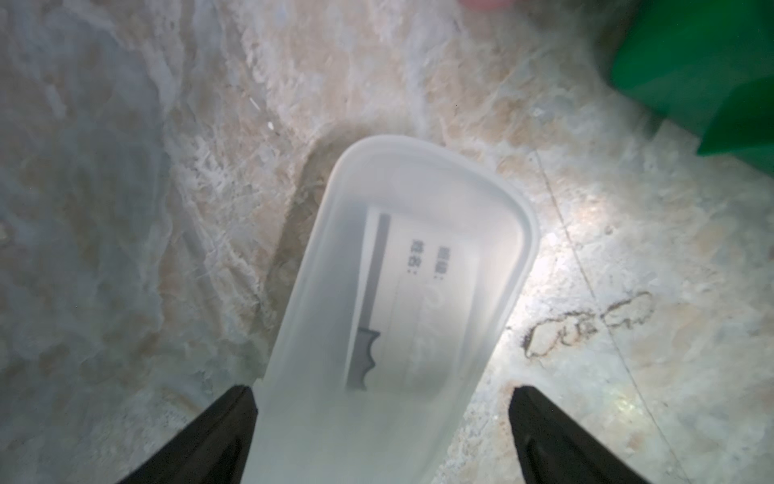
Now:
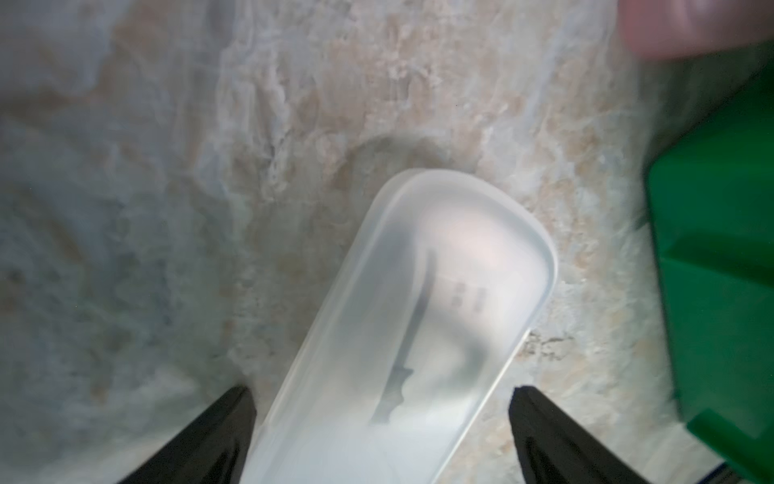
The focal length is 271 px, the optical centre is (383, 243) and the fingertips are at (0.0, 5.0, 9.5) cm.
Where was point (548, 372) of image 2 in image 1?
[637, 342]
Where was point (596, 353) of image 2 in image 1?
[705, 292]
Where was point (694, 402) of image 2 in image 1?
out of view
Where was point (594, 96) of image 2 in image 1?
[484, 73]
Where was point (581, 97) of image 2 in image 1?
[469, 86]
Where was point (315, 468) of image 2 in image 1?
out of view
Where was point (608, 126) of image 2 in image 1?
[523, 81]
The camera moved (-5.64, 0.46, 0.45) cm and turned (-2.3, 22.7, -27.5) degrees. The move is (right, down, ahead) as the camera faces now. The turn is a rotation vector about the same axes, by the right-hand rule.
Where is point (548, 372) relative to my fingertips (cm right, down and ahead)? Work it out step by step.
Match in image 1: (637, 342)
Lens distortion: small
With the camera's turn undone = (637, 342) rotated by (2.3, -22.7, 27.5) degrees = (433, 374)
Disparity in x = 433 − 548 = -115 px
Pixels from centre = 433 − 383 = 50 px
Depth = (focal length × move right − pixels from centre × move ahead) / disparity = (271 × (-5.64) − 50 × 0.45) / (-115) = (-1528.44 − 22.5) / (-115) = -1550.94 / (-115) = 13.5 cm
Right of the camera ≈ 8.3 cm
Down from the camera ≈ 6.0 cm
From the fingertips = (right, down, depth) − fingertips = (8.3, 6.0, 13.5) − (0.0, 5.0, 9.5) = (8.3, 1.0, 4.0) cm
Would closing now pinch that exact spot? no
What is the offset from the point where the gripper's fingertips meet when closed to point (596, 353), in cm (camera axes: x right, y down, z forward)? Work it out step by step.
Match in image 1: (705, 292)
Lens distortion: small
With the camera's turn undone = (705, 292) rotated by (2.3, -22.7, 27.5) degrees = (486, 353)
Disparity in x = 486 − 596 = -110 px
Pixels from centre = 486 − 383 = 103 px
Depth = (focal length × move right − pixels from centre × move ahead) / disparity = (271 × (-5.64) − 103 × 0.45) / (-110) = (-1528.44 − 46.35) / (-110) = -1574.79 / (-110) = 14.3 cm
Right of the camera ≈ 11.3 cm
Down from the camera ≈ 5.5 cm
From the fingertips = (right, down, depth) − fingertips = (11.3, 5.5, 14.3) − (0.0, 5.0, 9.5) = (11.3, 0.5, 4.8) cm
Would closing now pinch that exact spot? no
